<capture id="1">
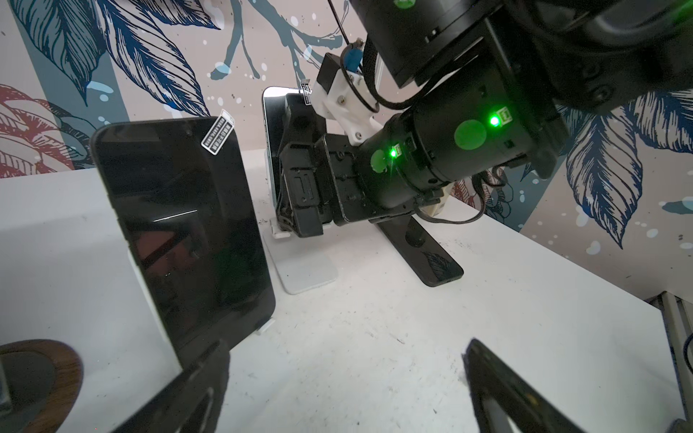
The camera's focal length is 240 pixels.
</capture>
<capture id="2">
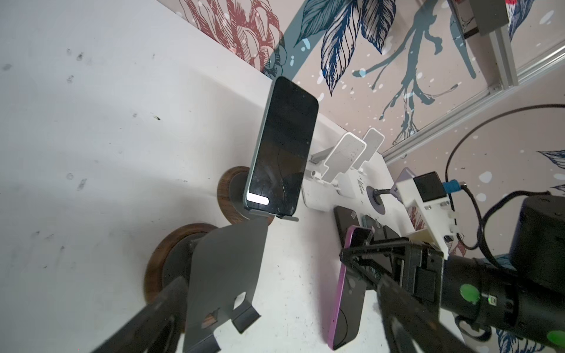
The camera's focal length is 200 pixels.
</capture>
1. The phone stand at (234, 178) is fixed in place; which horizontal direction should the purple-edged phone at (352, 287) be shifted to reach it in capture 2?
left
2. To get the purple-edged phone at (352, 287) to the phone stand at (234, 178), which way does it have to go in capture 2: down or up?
up
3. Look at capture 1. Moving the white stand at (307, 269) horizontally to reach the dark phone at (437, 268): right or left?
right
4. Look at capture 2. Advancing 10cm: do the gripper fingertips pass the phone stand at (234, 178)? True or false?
false
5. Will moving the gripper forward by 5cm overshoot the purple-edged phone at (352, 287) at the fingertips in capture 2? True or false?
false
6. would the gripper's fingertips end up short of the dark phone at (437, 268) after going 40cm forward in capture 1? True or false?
false
